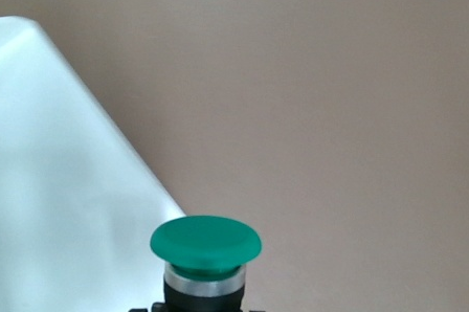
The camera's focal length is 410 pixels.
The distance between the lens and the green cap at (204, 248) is 13.0 centimetres.
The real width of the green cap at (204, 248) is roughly 3.6 centimetres.
